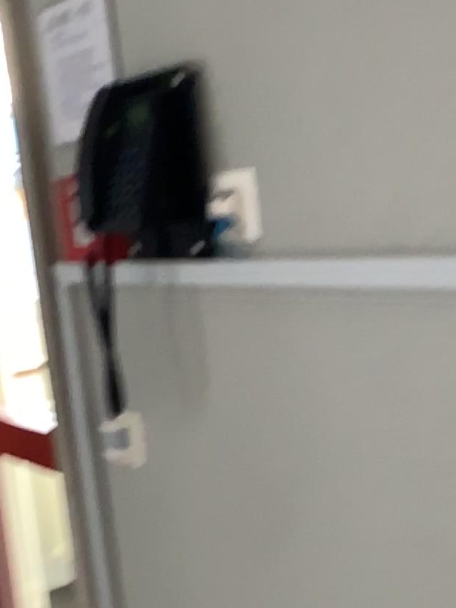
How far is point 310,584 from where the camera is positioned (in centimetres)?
150

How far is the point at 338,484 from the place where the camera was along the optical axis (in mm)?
1422

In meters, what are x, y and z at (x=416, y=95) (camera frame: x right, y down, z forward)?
(0.19, -0.21, 1.22)

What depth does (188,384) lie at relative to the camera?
1.66 m

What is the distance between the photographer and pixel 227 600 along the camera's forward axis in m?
1.67

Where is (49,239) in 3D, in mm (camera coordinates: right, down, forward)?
(-286, -103, 1873)

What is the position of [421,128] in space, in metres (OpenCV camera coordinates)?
(0.19, -0.18, 1.22)

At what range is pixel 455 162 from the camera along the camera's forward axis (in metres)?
1.19

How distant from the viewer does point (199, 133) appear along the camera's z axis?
60.8 inches

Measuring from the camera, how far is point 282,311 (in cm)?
146

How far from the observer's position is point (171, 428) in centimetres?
172

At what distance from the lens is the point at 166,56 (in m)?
1.58
